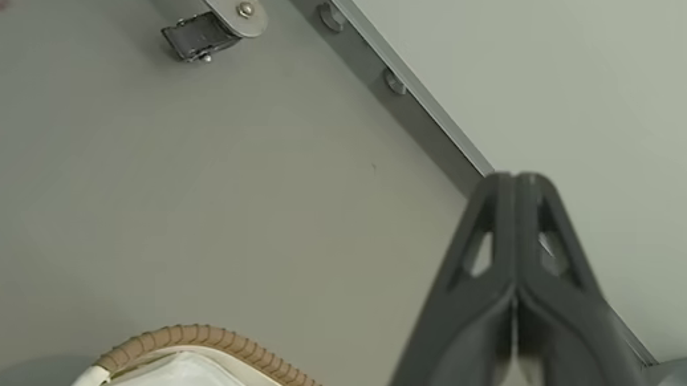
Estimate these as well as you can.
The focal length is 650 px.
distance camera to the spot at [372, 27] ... 681 mm
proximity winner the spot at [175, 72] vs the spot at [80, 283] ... The spot at [80, 283]
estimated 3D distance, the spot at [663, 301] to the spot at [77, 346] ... 656 mm
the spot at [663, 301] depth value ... 781 mm
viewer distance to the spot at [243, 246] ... 603 mm
